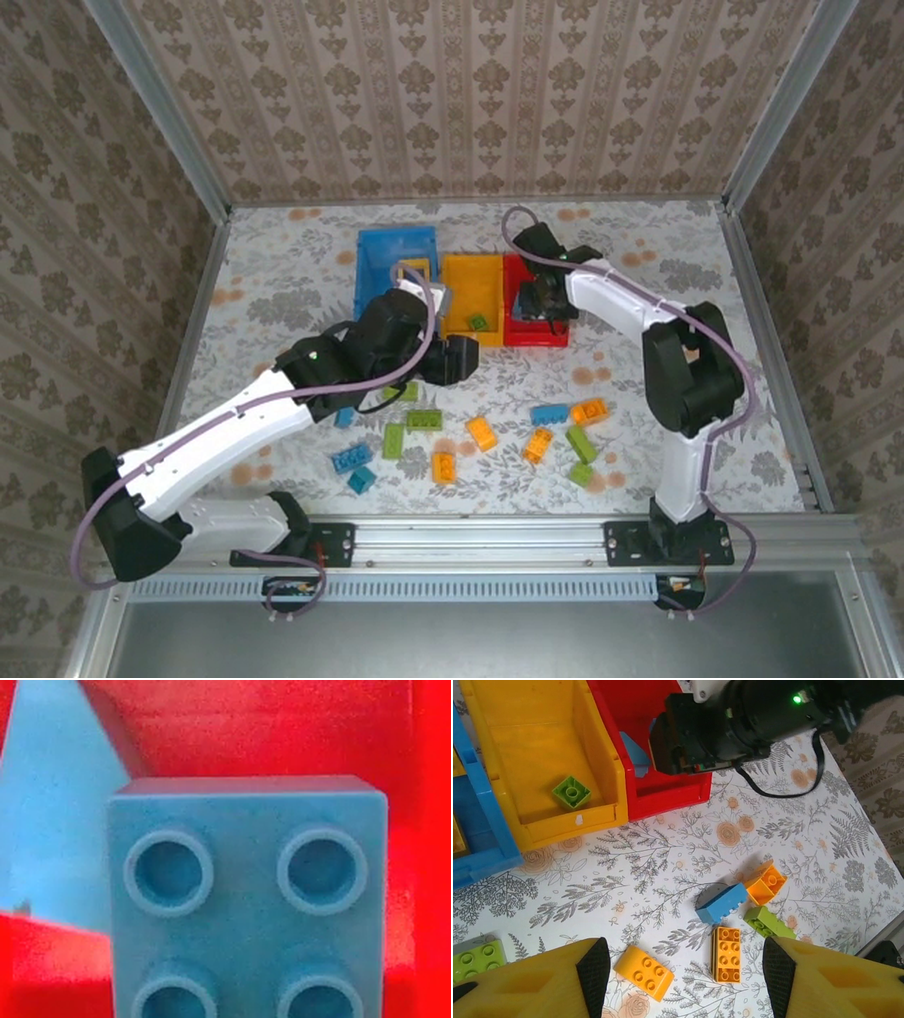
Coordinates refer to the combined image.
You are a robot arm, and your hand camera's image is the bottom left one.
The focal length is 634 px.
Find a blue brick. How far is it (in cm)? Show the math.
Position in the image: (249, 994)
Edges: (113, 998), (382, 998)
Span in the image = 382 - 113 = 269 px
Real span ≈ 3.1 cm
Depth = focal length × real span / span in the image = 634 × 3.1 / 269 = 7.3 cm
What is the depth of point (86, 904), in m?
0.12
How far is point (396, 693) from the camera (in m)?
0.14
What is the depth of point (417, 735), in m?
0.14
